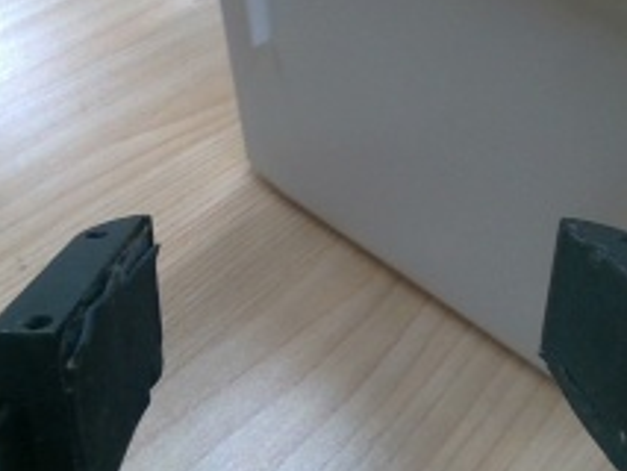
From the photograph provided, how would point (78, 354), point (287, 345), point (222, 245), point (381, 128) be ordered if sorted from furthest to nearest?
point (222, 245) → point (287, 345) → point (381, 128) → point (78, 354)

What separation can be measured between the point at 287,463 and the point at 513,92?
0.11 m

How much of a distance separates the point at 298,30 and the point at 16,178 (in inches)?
5.25

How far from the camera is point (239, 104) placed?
0.689 feet

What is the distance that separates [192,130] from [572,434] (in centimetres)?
17.4

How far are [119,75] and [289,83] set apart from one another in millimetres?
123

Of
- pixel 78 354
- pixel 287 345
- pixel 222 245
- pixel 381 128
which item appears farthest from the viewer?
pixel 222 245

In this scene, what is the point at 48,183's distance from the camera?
0.24 m

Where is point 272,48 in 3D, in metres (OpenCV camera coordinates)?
(-0.011, -0.052, 0.180)

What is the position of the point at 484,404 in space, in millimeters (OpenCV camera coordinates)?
(50, 49, 183)

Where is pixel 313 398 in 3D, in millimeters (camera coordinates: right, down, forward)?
(0, 48, 185)

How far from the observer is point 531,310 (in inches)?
6.76

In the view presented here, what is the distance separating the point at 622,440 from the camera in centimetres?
8.4

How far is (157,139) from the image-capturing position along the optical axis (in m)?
0.25

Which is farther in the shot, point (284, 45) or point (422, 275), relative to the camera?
point (422, 275)

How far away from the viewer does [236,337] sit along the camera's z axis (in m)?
0.20

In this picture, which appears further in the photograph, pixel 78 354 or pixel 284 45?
pixel 284 45

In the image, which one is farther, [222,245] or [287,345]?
[222,245]

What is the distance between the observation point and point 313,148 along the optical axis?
19.6 cm

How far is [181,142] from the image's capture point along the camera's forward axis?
0.25m

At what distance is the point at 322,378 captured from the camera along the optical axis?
0.19 metres

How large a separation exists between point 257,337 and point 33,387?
127 millimetres
